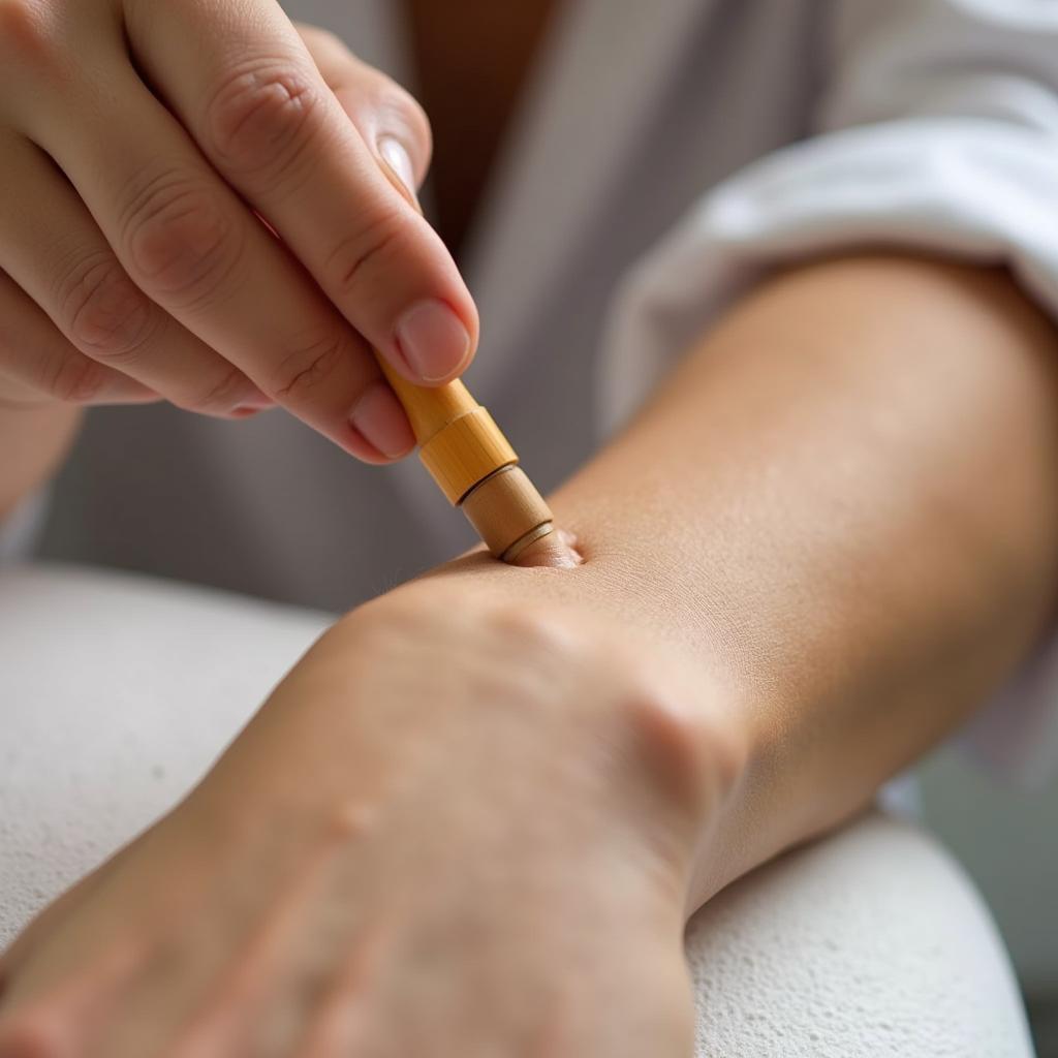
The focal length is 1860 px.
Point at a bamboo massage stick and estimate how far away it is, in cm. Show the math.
Pixel: (470, 454)
Opposite edges: (384, 162), (518, 556)
Size in pixels = sqrt((518 - 384)**2 + (556 - 162)**2) = 416 px
Actual size ~ 5.8 cm
Depth = focal length * actual size / size in pixels = 1860 * 5.8 / 416 = 25.9 cm
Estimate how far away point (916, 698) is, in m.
0.300
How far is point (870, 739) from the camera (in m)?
0.290
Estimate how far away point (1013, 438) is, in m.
0.326
